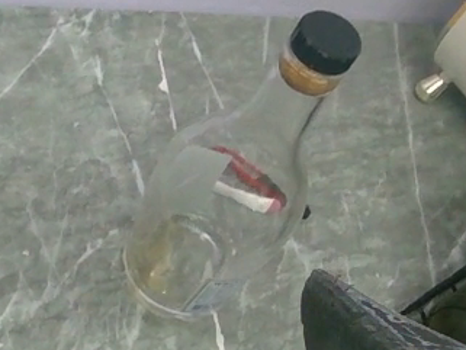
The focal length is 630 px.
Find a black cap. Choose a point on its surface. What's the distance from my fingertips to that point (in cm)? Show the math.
Where the fingertips would meet: at (123, 278), depth ≈ 14.9 cm
Black cap: at (324, 41), depth ≈ 25.7 cm
Ahead = object depth - fingertip depth = 25.7 - 14.9 = 10.8 cm
Right of the fingertips ≈ 7.8 cm
Down from the fingertips ≈ -8.4 cm
Total distance = sqrt(ahead^2 + right^2 + down^2) = sqrt(10.8^2 + 7.8^2 + (-8.4)^2) = 15.7 cm
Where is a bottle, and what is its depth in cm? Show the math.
Pixel: (217, 221)
Opposite edges: (189, 126), (304, 202)
Apparent size = sqrt((304 - 189)^2 + (202 - 126)^2) = 138 px
True size ≈ 7.8 cm
Distance from the camera = focal length * true size / apparent size = 630 * 7.8 / 138 = 35.6 cm
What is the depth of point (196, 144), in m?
0.34
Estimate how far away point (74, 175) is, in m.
0.49
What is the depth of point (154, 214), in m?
0.37
